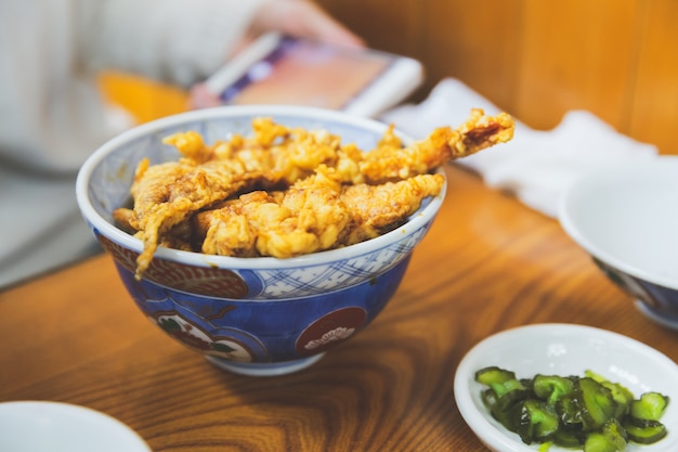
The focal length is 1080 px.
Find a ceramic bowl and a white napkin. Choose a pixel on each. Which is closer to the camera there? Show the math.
Ceramic bowl: at (249, 287), depth ≈ 40.1 cm
White napkin: at (526, 150), depth ≈ 64.1 cm
Depths: 40.1 < 64.1
Answer: ceramic bowl
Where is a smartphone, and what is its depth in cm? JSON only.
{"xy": [316, 77], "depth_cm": 72.1}
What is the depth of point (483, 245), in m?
0.573
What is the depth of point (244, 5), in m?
0.795
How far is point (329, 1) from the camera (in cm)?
89.1
